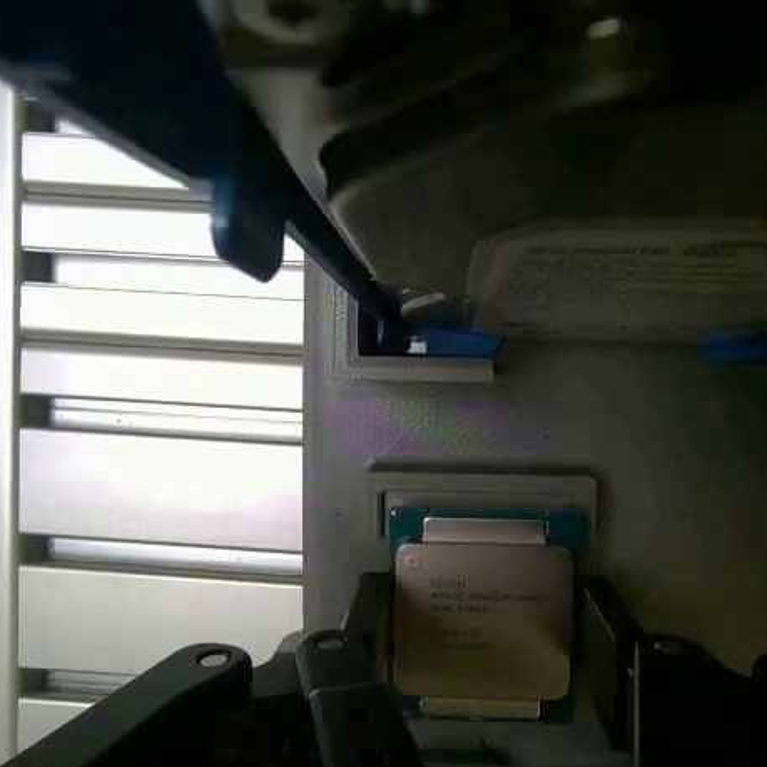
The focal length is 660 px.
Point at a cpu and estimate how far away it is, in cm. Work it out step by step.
Location: (483, 622)
Edge pixels: (486, 717), (488, 512)
Size in pixels = √((488 - 486)² + (717 - 512)²) = 205 px
Physical size ≈ 4.4 cm
Distance = focal length × physical size / size in pixels = 660 × 4.4 / 205 = 14.2 cm
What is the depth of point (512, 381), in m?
0.17
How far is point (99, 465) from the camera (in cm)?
18.3
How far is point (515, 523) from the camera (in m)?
0.15
